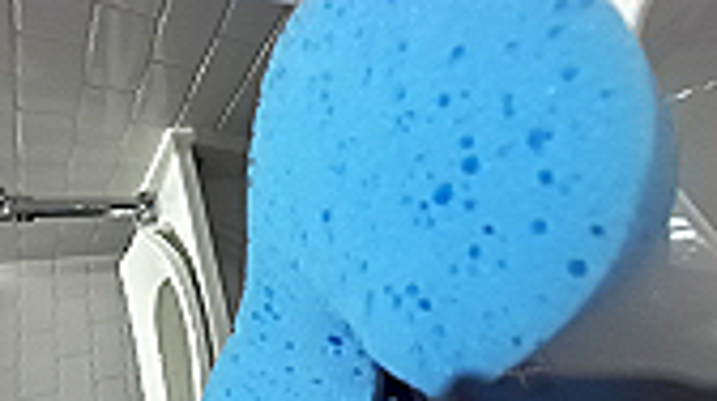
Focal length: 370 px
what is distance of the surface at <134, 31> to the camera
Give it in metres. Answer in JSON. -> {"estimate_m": 0.515}
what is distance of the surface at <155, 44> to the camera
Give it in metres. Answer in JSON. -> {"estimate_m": 0.543}
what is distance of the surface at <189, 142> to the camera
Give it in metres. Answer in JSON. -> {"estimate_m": 0.726}
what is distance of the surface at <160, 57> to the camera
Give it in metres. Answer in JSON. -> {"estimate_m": 0.566}
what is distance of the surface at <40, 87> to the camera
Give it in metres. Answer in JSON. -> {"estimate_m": 0.551}
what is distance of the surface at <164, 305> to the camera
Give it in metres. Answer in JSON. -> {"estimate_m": 0.740}
